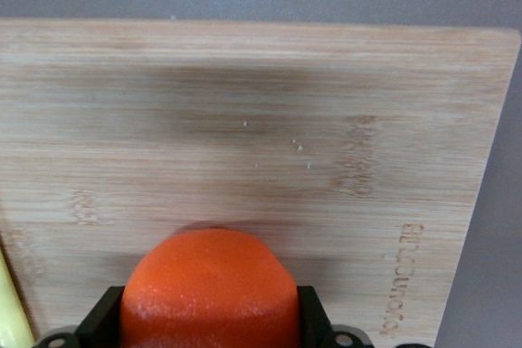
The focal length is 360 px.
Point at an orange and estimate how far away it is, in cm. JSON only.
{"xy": [209, 305], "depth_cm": 12.1}
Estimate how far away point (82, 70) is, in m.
0.14
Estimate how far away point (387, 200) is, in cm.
15.8
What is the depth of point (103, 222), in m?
0.17
